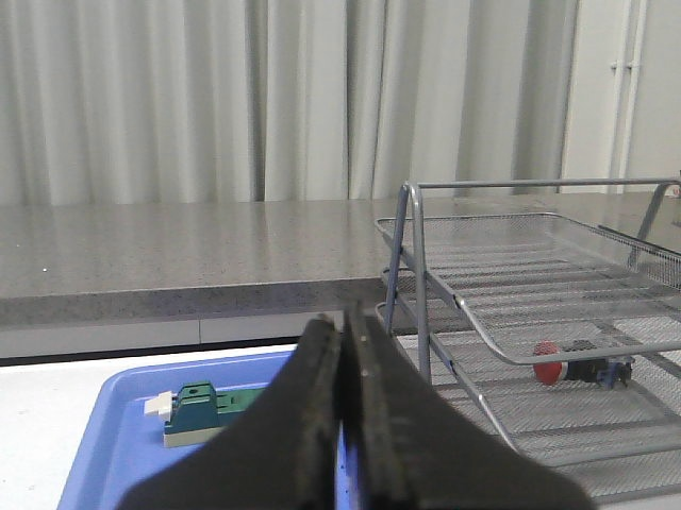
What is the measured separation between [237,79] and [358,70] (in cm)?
27.0

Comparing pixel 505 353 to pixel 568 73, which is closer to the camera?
pixel 505 353

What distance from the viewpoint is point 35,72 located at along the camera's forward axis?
3.537ft

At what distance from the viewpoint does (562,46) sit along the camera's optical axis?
1.311 meters

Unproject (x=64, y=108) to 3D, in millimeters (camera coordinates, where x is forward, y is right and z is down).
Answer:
(1088, -572, -254)

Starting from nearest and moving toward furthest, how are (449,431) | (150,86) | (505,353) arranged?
(449,431) → (505,353) → (150,86)

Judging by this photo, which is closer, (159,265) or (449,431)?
(449,431)

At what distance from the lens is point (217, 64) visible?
1126 mm

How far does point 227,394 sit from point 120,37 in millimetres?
836

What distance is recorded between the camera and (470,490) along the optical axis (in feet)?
0.195

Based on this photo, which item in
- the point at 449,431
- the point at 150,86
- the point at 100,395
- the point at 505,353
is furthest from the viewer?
the point at 150,86

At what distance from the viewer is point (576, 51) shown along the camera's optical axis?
1.316 metres

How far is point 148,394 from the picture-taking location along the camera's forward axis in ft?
2.011

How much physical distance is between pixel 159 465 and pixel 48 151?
0.828 m

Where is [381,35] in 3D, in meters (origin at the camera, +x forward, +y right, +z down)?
(1.183, 0.091, -0.443)

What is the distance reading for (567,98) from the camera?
1.347m

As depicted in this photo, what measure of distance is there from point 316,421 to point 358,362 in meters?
0.021

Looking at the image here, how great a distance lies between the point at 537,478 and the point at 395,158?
1219 millimetres

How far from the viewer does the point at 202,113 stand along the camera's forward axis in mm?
1141

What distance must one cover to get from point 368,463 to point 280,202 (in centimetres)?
116.7

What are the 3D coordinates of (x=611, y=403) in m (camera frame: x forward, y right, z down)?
(0.561, 0.288, 0.183)

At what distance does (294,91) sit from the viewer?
3.870ft

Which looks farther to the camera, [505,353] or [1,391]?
[1,391]
